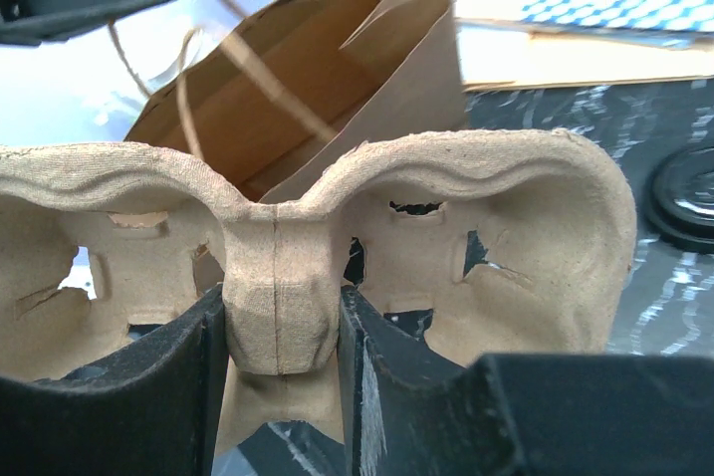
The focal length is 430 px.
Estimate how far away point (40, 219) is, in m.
0.14
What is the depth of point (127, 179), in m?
0.11
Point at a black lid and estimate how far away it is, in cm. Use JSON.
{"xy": [687, 186], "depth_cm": 32.7}
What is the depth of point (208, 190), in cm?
11.0
